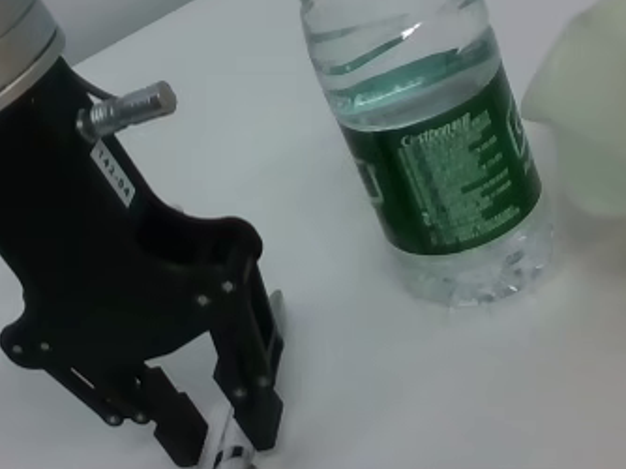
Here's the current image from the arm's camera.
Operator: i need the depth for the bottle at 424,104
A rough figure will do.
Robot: 37 cm
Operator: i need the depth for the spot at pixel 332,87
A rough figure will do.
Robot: 37 cm
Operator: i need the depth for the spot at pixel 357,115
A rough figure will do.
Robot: 37 cm
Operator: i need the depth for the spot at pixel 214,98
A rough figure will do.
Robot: 65 cm
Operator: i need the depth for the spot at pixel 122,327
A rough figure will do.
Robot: 34 cm
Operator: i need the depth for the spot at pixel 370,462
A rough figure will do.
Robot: 37 cm
